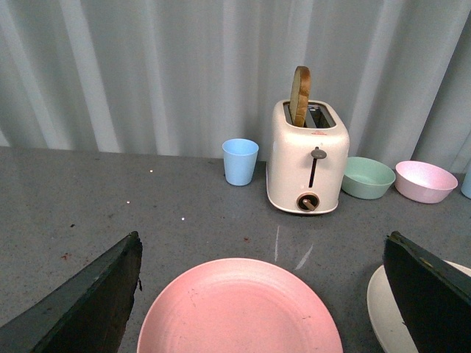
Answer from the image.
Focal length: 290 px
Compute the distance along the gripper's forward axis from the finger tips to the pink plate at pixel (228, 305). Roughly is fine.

0.18m along the approach axis.

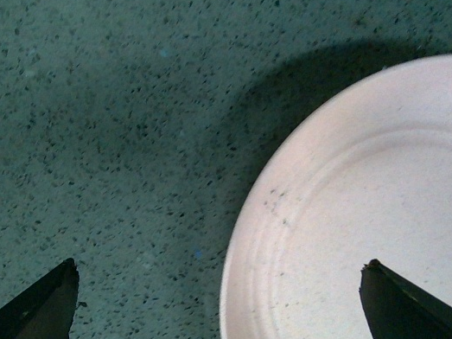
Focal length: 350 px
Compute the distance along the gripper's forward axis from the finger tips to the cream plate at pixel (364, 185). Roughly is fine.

0.08m along the approach axis.

